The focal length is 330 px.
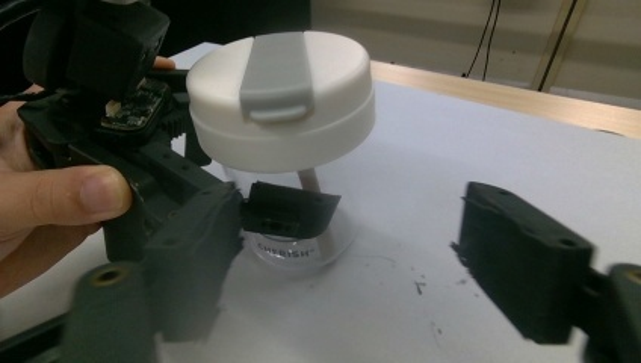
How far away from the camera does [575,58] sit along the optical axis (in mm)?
1151

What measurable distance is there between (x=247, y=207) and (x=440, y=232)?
0.437 feet

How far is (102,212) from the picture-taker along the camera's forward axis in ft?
0.36

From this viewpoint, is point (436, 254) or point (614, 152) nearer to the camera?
point (436, 254)

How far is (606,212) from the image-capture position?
0.21 metres

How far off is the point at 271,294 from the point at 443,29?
1.39 metres

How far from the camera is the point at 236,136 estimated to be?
0.399ft

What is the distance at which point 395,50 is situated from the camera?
1.45 metres

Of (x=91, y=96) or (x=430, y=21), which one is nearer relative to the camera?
(x=91, y=96)

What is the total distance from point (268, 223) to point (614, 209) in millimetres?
227

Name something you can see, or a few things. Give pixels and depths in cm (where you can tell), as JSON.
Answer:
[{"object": "white lid", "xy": [280, 97], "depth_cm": 11.2}, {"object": "clear cup", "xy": [298, 242]}]

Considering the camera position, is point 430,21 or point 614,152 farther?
point 430,21

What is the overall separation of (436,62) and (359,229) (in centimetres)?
137.0

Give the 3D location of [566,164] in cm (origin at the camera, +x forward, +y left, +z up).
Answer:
(24.8, -18.7, 1.3)

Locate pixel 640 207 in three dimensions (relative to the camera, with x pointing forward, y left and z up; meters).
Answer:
(0.211, -0.207, -0.017)

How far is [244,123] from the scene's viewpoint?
118 millimetres

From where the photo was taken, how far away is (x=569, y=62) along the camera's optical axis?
45.96 inches

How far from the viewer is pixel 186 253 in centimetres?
6.4
